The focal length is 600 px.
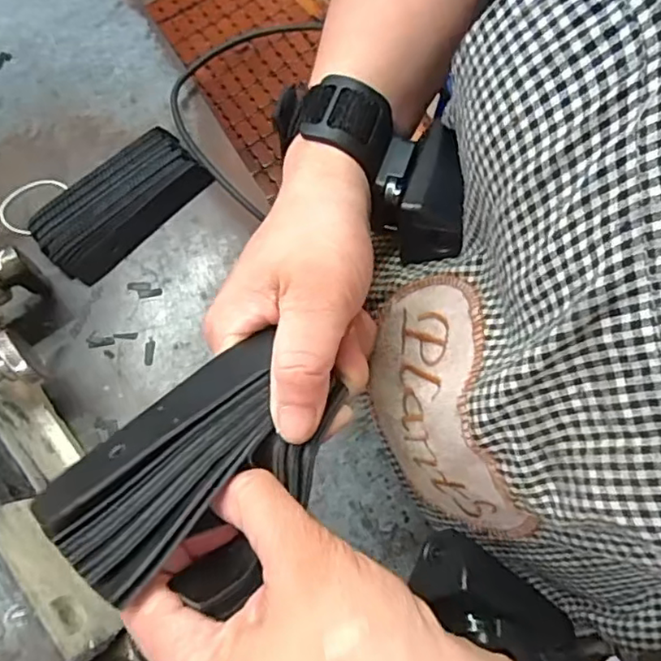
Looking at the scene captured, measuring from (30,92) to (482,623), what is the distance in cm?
43.9

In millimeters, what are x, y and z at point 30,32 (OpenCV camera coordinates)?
(-220, -218, 442)

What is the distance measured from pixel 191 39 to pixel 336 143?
0.488 metres

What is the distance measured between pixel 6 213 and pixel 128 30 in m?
0.166

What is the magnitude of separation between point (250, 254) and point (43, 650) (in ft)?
0.559

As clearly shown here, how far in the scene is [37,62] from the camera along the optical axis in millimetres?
435

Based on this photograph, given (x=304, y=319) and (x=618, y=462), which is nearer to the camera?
(x=618, y=462)

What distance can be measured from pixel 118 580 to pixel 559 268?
16.0 centimetres

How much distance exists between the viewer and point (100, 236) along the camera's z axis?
0.396m

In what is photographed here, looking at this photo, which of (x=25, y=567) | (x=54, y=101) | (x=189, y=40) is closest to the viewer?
(x=25, y=567)

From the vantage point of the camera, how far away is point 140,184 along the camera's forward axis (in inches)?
15.80

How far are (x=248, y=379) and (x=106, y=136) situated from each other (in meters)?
0.296

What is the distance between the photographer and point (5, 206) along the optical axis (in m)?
0.405

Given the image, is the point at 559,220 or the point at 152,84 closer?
the point at 559,220

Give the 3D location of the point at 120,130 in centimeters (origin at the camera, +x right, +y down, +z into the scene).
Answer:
(-14.9, -14.2, 42.9)

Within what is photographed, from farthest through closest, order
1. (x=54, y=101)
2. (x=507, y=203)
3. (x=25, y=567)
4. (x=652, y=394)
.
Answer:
1. (x=54, y=101)
2. (x=25, y=567)
3. (x=507, y=203)
4. (x=652, y=394)

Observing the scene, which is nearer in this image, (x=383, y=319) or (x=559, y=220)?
(x=559, y=220)

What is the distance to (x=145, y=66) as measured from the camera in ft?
1.452

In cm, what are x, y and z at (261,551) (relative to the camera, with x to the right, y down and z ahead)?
(-2.2, 7.2, 19.7)

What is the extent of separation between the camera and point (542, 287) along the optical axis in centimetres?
17.7

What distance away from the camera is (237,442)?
0.211 metres

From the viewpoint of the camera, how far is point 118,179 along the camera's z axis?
1.311ft

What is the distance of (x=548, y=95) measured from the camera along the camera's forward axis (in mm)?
166
